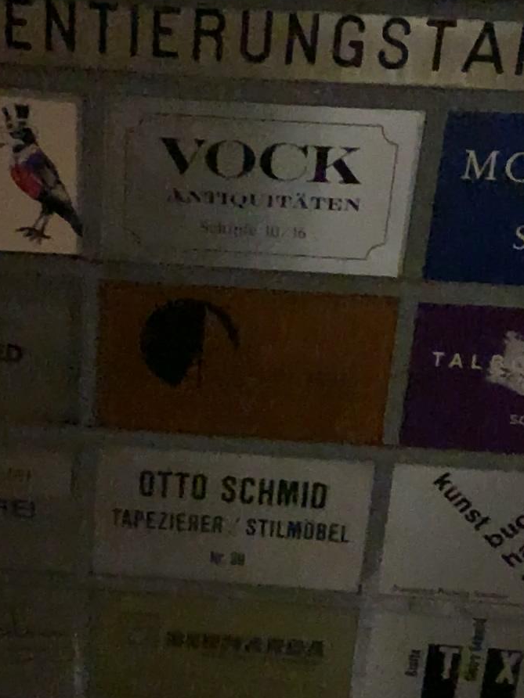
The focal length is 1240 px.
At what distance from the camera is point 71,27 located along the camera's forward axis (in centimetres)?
128

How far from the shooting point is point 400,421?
1.44m

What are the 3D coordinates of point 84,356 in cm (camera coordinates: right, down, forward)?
(-20, 1, 141)

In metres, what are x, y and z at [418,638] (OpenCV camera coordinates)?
(0.19, 0.36, 1.55)

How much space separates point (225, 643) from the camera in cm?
155

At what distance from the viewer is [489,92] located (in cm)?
131

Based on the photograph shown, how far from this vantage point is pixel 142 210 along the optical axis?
4.44 feet

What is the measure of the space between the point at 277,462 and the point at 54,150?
1.44 feet

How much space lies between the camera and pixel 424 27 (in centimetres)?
128

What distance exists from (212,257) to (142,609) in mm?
465

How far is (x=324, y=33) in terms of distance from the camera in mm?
1280

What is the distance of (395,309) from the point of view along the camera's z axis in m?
1.39

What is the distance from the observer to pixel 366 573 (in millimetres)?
1515

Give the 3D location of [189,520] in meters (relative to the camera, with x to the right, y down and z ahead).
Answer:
(-0.09, 0.21, 1.49)
